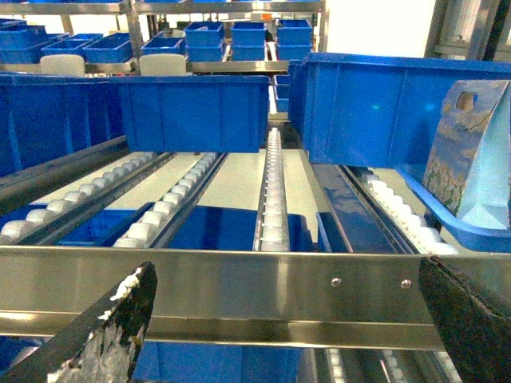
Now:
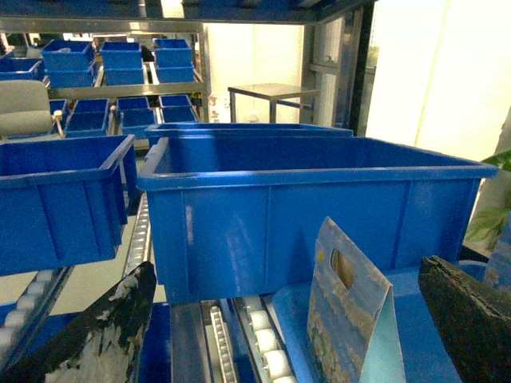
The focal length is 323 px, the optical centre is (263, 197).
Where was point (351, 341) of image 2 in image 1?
[468, 144]
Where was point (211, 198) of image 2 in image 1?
[359, 76]
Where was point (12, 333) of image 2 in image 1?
[200, 173]
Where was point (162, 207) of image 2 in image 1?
[322, 79]
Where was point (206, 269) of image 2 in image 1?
[343, 137]
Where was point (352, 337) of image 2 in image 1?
[469, 141]
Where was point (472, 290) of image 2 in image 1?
on the gripper
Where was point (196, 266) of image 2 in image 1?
[337, 133]
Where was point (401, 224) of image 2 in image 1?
out of view
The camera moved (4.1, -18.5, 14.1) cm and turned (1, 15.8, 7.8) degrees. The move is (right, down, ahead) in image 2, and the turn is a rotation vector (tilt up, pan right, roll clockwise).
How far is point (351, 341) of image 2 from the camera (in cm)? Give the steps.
Match in image 1: (468, 144)
Lens distortion: small
Corrected for the turn = (468, 144) rotated by (-1, -15.8, -7.8) degrees = (352, 137)
Shift in y = 137 − 341 = -204 px
Pixels from centre = 137 − 197 = -60 px
Depth = (focal length × move down − pixels from centre × move ahead) ÷ shift = (323 × (-18.5) − (-60) × 14.1) ÷ (-204) = (-5975.5 − (-846)) ÷ (-204) = -5129.5 ÷ (-204) = 25.1 cm
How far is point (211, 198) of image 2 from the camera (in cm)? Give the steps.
Match in image 1: (359, 76)
Lens distortion: small
Corrected for the turn = (359, 76) rotated by (-1, -15.8, -7.8) degrees = (251, 81)
Shift in y = 81 − 198 = -117 px
Pixels from centre = 81 − 197 = -116 px
Depth = (focal length × move down − pixels from centre × move ahead) ÷ shift = (323 × (-18.5) − (-116) × 14.1) ÷ (-117) = (-5975.5 − (-1635.6)) ÷ (-117) = -4339.9 ÷ (-117) = 37.1 cm
